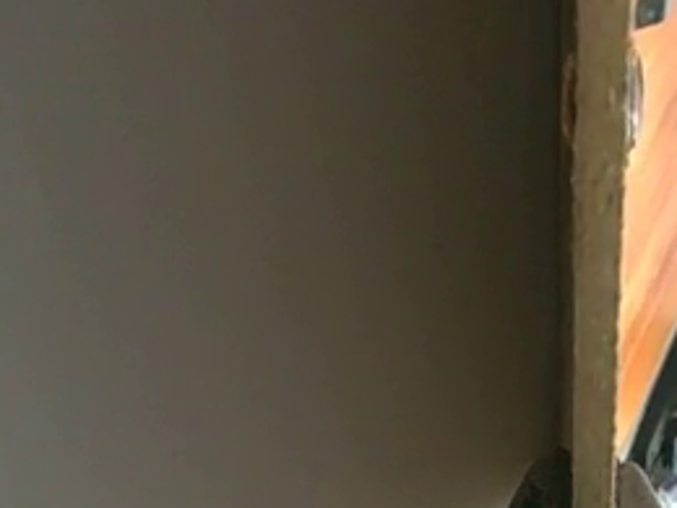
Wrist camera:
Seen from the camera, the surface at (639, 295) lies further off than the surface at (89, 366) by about 13.2 inches.
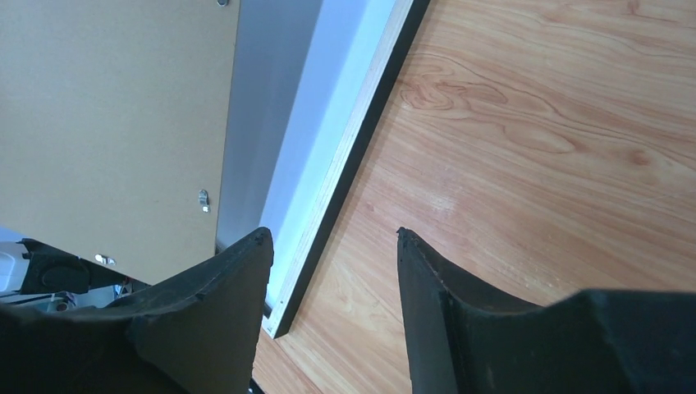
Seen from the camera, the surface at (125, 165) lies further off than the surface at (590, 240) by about 4.3 inches.
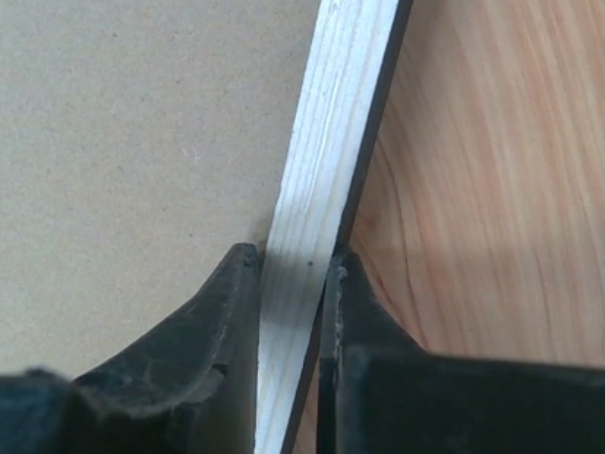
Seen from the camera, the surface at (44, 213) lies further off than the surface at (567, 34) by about 1.9 inches.
